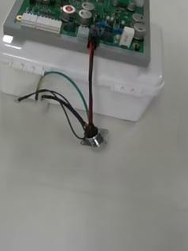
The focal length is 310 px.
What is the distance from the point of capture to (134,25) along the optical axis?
436 mm

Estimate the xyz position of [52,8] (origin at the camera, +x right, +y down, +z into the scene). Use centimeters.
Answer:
(-5.9, -16.6, 43.2)

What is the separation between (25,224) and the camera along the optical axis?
0.405 meters

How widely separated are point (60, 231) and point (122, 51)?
0.819 ft

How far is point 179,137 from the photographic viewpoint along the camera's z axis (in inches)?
20.97

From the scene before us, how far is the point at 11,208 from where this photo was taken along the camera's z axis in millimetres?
413

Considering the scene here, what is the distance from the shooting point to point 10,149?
45.8 cm

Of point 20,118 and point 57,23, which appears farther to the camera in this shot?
point 20,118

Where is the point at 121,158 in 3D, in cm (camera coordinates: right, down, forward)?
(4.3, 5.1, 48.6)

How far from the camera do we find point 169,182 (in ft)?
1.575

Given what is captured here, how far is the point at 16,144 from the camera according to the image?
1.524 ft

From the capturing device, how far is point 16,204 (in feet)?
1.369

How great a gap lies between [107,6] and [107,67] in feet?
0.349

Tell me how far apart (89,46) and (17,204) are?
22.9 cm

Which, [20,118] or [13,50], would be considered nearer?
[13,50]

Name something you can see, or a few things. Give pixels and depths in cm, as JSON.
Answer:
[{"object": "round metal socket", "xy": [91, 138], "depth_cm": 44.7}, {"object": "green circuit board", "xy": [75, 8], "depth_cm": 44.1}]

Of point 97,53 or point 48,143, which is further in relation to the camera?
point 48,143

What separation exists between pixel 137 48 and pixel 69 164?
19.4 cm
